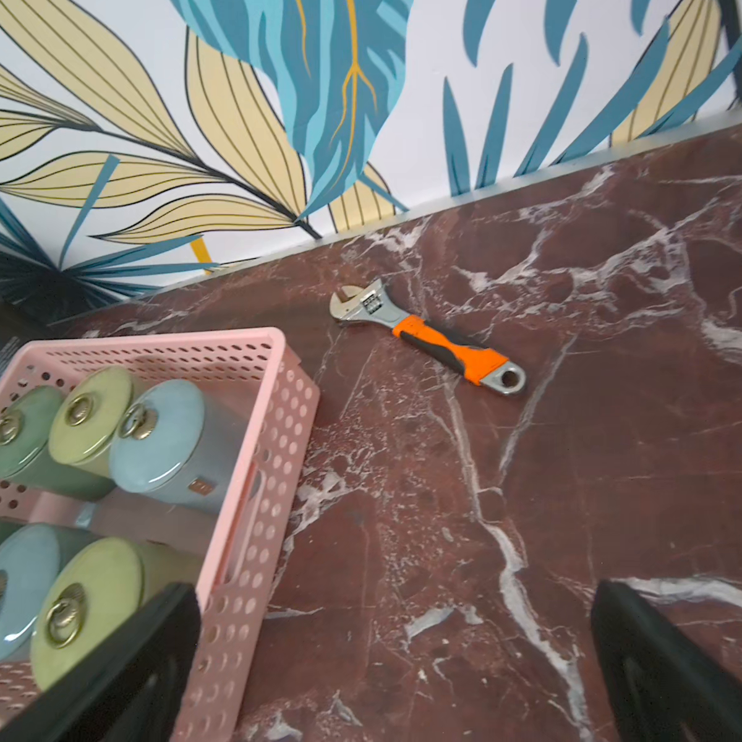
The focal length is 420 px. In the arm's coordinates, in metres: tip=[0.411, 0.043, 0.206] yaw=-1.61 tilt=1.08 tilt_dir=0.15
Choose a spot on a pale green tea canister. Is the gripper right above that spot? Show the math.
Pale green tea canister: at (91, 413)
Where the gripper would land: (502, 640)
Offset right in the image ≈ -0.285 m
Offset up in the image ≈ 0.138 m
Image right, in the arm's axes = (cos(yaw), sin(yaw)) = (cos(-1.61), sin(-1.61)) = (-0.039, -0.999)
Image up, in the arm's axes = (-sin(yaw), cos(yaw)) = (0.999, -0.039)
Move = offset right × image right + offset up × image up = -0.285 × (-0.039, -0.999) + 0.138 × (0.999, -0.039) = (0.149, 0.279) m
Goal = tip + move = (0.411, 0.043) + (0.149, 0.279) = (0.560, 0.322) m
Distance to move = √(0.149² + 0.279²) = 0.316 m
Lined up (within 0.02 m)? 0.316 ≥ 0.02, so no
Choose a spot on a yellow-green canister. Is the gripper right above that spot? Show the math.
Yellow-green canister: at (115, 575)
Where the gripper would land: (502, 640)
Offset right in the image ≈ -0.220 m
Offset up in the image ≈ 0.029 m
Image right, in the arm's axes = (cos(yaw), sin(yaw)) = (cos(-1.61), sin(-1.61)) = (-0.039, -0.999)
Image up, in the arm's axes = (-sin(yaw), cos(yaw)) = (0.999, -0.039)
Move = offset right × image right + offset up × image up = -0.220 × (-0.039, -0.999) + 0.029 × (0.999, -0.039) = (0.038, 0.219) m
Goal = tip + move = (0.411, 0.043) + (0.038, 0.219) = (0.449, 0.262) m
Distance to move = √(0.038² + 0.219²) = 0.222 m
Lined up (within 0.02 m)? 0.222 ≥ 0.02, so no
